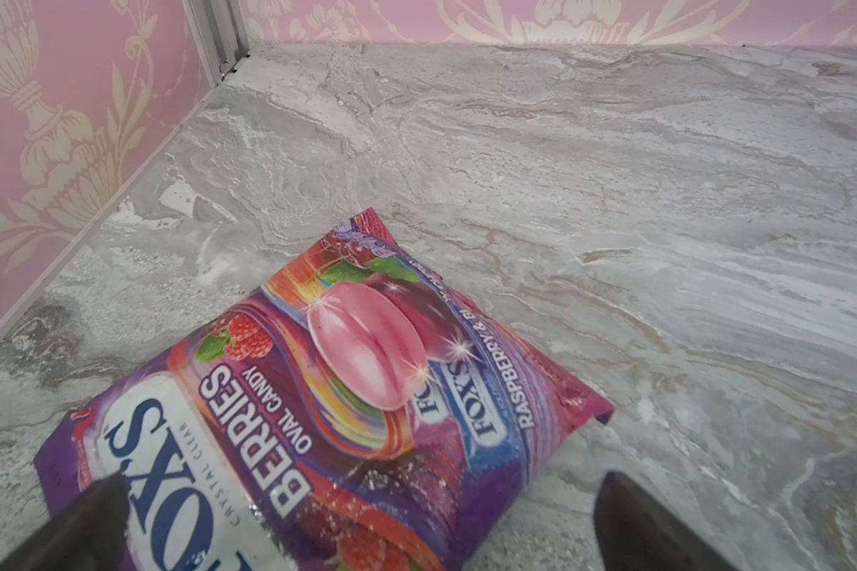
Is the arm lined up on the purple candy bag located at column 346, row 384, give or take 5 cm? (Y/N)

Y

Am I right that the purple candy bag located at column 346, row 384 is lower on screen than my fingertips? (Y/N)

N

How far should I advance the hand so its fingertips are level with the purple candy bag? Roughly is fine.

5 cm

